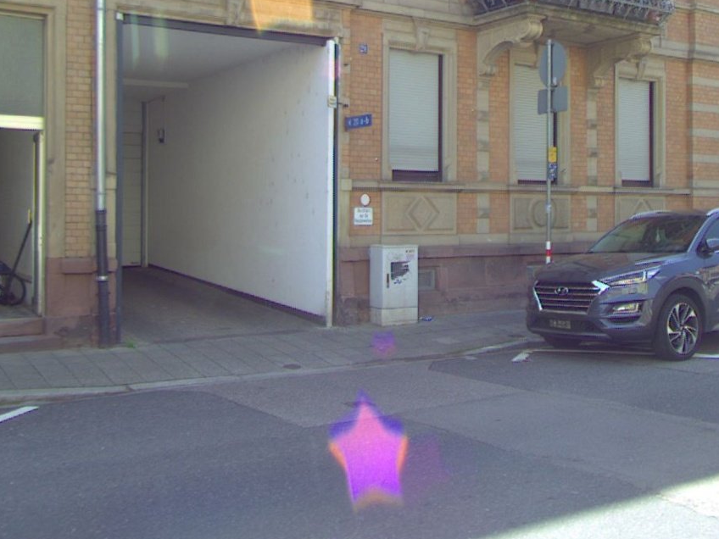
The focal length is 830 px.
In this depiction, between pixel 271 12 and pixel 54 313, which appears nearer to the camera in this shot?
pixel 54 313

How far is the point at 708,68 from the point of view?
1553 cm

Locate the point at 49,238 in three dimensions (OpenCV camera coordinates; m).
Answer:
(-3.44, -0.33, 9.26)

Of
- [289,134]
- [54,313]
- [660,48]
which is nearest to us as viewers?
[54,313]

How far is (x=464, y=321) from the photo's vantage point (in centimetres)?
1149

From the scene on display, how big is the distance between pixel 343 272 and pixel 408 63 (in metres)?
3.20

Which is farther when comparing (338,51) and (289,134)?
(289,134)

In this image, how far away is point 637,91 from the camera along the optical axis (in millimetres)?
14853

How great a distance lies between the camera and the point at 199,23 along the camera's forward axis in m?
10.1

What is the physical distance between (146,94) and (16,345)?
9.14 m

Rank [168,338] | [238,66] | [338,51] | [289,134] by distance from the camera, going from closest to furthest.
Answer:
[168,338], [338,51], [289,134], [238,66]

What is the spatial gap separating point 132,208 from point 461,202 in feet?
26.8

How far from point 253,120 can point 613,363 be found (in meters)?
6.81

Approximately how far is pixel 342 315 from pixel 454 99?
3633 mm

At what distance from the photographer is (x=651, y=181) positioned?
1490cm

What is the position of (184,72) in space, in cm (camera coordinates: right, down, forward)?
(-311, -336, 1460)

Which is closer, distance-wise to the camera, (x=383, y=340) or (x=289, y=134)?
(x=383, y=340)

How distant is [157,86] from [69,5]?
6639 mm

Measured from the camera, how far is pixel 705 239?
31.2 ft

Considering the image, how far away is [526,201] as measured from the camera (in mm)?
13287

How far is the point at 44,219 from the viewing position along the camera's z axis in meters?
9.22

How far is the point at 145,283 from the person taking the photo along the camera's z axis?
1468 centimetres

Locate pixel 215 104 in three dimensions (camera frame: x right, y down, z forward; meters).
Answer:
(-2.50, -2.76, 14.31)
